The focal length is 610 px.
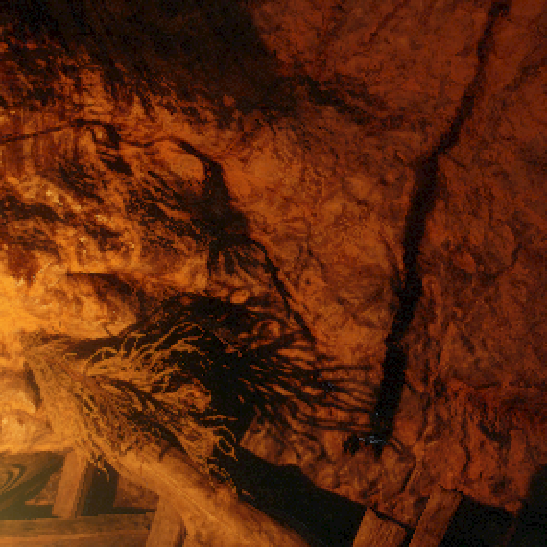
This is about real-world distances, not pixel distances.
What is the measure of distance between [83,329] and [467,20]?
2.91 meters

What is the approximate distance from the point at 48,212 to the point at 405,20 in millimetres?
2346

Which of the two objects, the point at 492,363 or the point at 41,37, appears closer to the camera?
the point at 41,37

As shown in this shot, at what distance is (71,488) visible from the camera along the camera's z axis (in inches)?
175

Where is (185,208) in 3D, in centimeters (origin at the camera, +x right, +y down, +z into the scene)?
(-53, -41, 380)

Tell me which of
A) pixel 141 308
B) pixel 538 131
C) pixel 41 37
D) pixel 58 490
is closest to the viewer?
pixel 41 37

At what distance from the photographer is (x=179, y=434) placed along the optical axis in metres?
3.56

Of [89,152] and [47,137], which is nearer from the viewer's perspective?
[47,137]

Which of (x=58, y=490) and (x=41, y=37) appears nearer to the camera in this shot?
(x=41, y=37)

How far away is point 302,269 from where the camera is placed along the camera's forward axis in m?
3.86

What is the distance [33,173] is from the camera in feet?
11.7

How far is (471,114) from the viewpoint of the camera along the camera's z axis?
3471 mm

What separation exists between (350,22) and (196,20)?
923mm

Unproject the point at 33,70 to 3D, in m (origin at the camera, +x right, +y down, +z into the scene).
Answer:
(-1.17, -1.01, 3.03)

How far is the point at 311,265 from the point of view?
12.7 ft

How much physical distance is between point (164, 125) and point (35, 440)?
215cm

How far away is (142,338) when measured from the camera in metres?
3.91

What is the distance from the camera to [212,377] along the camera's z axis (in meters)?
4.28

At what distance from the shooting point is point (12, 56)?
2.96 metres

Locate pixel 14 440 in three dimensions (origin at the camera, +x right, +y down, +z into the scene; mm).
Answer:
(-1584, 1012, 3984)

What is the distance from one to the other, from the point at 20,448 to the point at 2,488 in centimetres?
25

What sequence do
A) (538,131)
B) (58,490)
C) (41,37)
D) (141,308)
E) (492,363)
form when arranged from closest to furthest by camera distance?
1. (41,37)
2. (538,131)
3. (492,363)
4. (141,308)
5. (58,490)

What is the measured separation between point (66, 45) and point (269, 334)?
2003 millimetres
